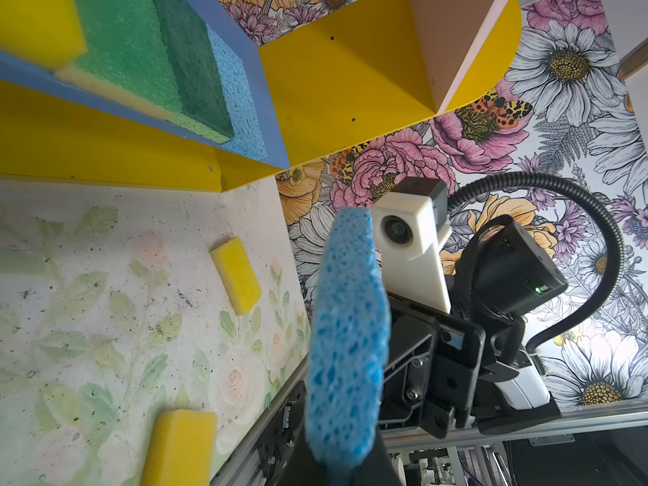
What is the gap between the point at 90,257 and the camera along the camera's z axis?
28.5 centimetres

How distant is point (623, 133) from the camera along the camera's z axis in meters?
0.64

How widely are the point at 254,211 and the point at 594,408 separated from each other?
968 mm

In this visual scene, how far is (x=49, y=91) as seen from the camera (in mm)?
153

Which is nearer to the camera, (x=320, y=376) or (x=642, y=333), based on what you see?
(x=320, y=376)

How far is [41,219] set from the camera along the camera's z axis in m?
0.26

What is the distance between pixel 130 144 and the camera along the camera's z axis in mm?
344

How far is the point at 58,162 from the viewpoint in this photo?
0.870ft

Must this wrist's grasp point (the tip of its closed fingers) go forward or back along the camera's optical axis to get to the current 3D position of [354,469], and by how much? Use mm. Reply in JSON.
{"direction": "back", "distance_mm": 37}

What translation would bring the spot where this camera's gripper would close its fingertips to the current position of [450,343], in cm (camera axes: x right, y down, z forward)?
(7.8, 1.3, 7.8)

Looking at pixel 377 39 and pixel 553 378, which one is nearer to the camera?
pixel 377 39

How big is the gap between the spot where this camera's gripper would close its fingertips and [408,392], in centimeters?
9.5

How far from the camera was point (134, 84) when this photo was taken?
17.1 centimetres

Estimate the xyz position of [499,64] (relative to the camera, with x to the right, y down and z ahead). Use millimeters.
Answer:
(262, -249, 384)

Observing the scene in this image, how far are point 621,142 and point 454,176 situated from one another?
15.79 inches

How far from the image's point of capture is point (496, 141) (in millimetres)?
713

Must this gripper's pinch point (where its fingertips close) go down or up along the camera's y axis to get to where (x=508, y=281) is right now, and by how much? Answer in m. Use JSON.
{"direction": "up", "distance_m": 0.020}

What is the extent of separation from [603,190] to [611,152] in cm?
9.2

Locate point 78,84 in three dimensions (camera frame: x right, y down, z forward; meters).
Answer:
(-0.134, -0.082, 0.155)

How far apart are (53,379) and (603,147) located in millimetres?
1072

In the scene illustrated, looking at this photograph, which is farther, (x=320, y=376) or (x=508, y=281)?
(x=508, y=281)

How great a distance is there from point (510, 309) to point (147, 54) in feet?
1.03

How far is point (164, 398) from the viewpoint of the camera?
0.33 m

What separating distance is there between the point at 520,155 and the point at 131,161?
0.85 meters

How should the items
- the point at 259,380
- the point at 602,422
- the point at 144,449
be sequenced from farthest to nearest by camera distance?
1. the point at 602,422
2. the point at 259,380
3. the point at 144,449

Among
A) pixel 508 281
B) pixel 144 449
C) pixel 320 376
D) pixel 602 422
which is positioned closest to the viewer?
pixel 320 376

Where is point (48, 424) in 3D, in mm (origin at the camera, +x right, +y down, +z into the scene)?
(-213, 132, 230)
